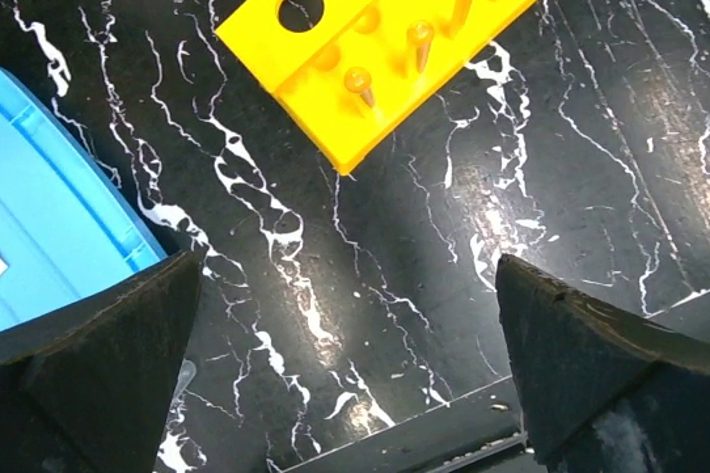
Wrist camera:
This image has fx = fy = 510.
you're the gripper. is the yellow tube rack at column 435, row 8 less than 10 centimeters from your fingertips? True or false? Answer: false
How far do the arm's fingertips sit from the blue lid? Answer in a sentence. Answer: It's 25.9 centimeters.
